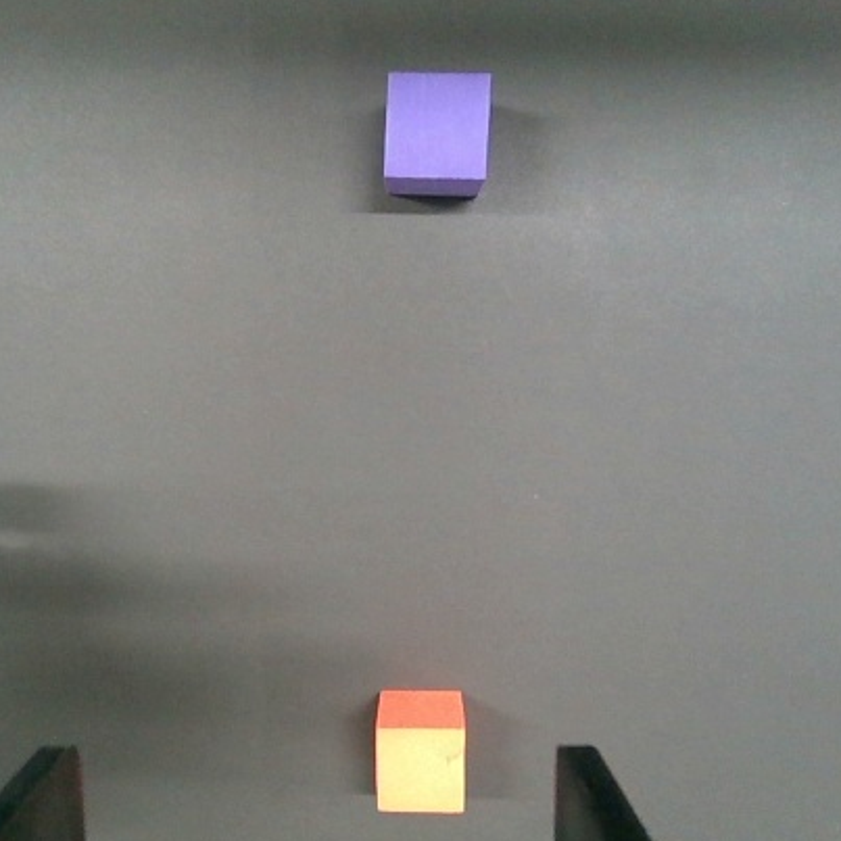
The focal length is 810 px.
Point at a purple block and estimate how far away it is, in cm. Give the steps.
Position in the image: (437, 136)
Endpoints: (385, 135), (487, 135)
Size in the image = 487 - 385 = 102 px
Actual size ≈ 6.0 cm
Distance from the camera = focal length × actual size / size in the image = 810 × 6.0 / 102 = 47.6 cm
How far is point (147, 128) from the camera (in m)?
0.547
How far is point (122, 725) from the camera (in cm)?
62.2
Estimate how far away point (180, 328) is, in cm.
56.8
